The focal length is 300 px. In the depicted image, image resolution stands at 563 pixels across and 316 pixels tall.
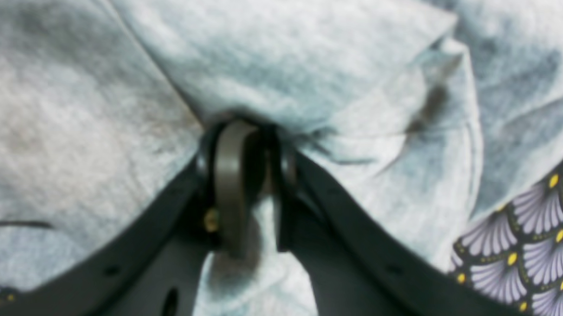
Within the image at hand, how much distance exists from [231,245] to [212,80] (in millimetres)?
52

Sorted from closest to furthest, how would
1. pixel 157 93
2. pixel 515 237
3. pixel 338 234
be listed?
pixel 338 234 → pixel 157 93 → pixel 515 237

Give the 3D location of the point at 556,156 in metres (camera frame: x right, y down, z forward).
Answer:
(0.112, 0.000, 0.130)

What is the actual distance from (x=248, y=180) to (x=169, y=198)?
2.4 cm

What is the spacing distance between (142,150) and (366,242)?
7.6 centimetres

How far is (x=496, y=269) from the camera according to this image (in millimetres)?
140

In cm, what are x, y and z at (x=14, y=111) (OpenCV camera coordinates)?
(-9.0, -1.6, 9.3)

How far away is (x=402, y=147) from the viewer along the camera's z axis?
0.395 ft

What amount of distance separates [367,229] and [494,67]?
0.311ft

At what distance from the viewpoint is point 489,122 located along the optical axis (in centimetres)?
12.5

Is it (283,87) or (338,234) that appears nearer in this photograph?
(338,234)

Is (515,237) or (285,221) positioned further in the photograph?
(515,237)

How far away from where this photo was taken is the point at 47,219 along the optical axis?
100 mm

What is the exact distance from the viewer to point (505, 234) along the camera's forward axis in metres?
0.136

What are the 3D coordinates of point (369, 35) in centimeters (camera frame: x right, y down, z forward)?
(2.8, -3.9, 10.0)

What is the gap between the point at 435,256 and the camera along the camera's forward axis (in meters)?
0.128

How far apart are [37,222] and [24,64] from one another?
0.056 meters

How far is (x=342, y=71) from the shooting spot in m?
0.100

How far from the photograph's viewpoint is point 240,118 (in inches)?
3.90

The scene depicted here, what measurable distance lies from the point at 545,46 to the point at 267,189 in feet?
0.380

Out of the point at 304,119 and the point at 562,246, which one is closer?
the point at 304,119

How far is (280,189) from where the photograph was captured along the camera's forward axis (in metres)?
0.088

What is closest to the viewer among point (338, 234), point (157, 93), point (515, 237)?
point (338, 234)
